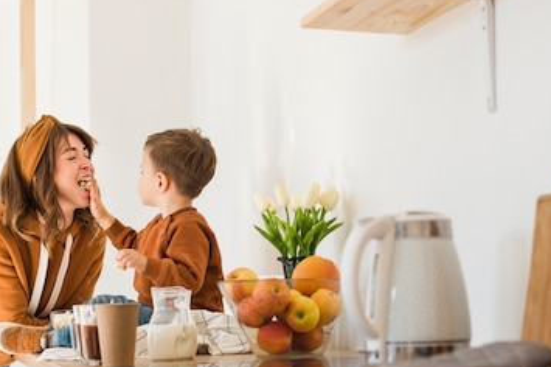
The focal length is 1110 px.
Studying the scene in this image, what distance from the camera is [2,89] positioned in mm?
4724

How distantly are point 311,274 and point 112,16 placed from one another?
5.82 feet

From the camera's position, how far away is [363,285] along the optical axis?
6.60 ft

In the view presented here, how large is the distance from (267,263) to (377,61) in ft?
2.52

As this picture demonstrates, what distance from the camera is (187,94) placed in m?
3.44

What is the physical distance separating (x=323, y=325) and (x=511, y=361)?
2.48ft

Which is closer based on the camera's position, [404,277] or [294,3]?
[404,277]

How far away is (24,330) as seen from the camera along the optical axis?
94.3 inches

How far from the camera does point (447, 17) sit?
1744 millimetres

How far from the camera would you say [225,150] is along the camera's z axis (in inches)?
120

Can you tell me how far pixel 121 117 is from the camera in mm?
3413

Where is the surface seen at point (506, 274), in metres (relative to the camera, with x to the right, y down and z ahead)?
(0.33, 0.13, 1.55)

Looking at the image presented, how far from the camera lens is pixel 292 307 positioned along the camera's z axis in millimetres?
1814

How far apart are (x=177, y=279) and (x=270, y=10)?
74cm

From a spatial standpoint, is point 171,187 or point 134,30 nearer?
point 171,187

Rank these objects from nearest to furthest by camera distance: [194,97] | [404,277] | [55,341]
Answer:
[404,277]
[55,341]
[194,97]

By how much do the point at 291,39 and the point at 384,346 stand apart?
50.9 inches

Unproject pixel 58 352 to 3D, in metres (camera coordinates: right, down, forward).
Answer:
(-0.40, 0.31, 2.05)

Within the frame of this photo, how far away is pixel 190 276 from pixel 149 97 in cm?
121

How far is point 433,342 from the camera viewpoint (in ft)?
4.46

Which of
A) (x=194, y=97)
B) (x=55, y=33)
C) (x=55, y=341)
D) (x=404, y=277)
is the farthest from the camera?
(x=55, y=33)

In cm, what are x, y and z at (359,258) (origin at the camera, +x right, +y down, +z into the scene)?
(10, 9, 129)

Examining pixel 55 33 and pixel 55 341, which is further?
pixel 55 33
